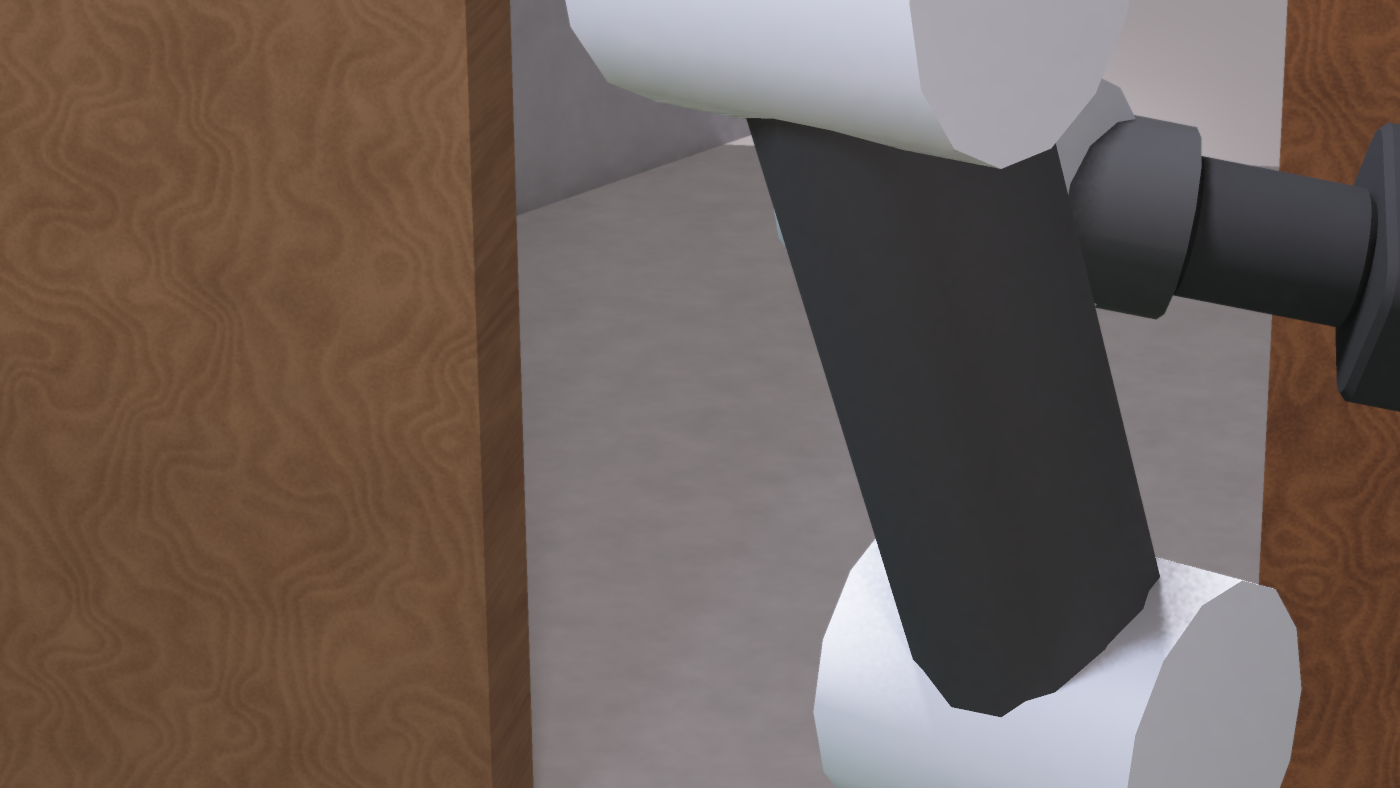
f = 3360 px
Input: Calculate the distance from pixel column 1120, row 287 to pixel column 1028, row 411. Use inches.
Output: approximately 13.0 inches
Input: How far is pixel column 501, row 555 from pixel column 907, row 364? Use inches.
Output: approximately 77.0 inches
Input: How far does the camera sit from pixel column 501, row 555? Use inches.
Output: approximately 104.0 inches
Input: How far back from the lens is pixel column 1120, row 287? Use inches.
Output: approximately 40.6 inches
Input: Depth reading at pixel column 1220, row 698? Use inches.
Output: approximately 30.3 inches
